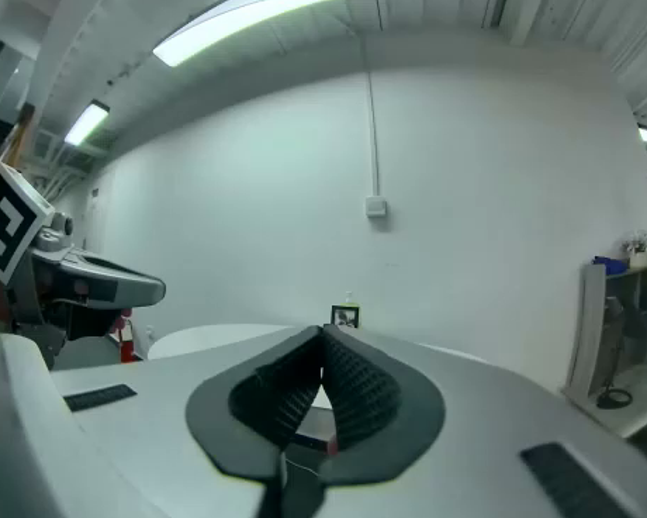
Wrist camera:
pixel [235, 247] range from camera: 1.23 m.
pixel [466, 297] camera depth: 0.85 m.
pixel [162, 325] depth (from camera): 1.47 m.
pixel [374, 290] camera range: 0.98 m.
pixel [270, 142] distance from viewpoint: 1.16 m.
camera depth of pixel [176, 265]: 1.41 m.
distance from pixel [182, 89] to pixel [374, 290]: 2.45 m.
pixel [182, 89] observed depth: 1.44 m.
